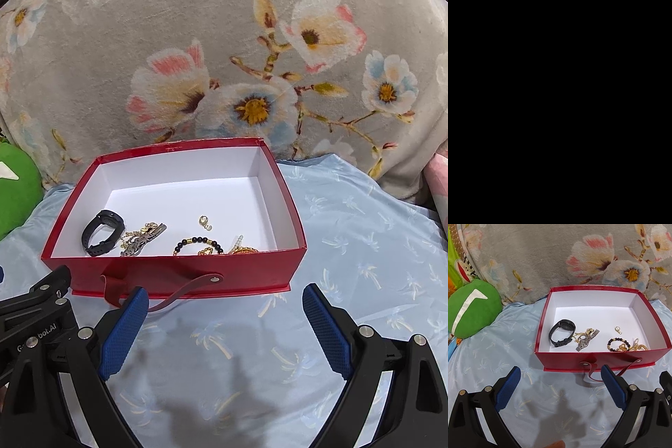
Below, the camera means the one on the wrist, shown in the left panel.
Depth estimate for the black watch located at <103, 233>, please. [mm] 337 millimetres
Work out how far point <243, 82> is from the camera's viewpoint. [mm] 336 millimetres
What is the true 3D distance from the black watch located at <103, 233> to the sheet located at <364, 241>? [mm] 470 millimetres
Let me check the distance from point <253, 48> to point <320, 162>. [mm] 294 millimetres
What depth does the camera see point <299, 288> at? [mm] 270 millimetres
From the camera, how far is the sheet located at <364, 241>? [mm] 330 millimetres
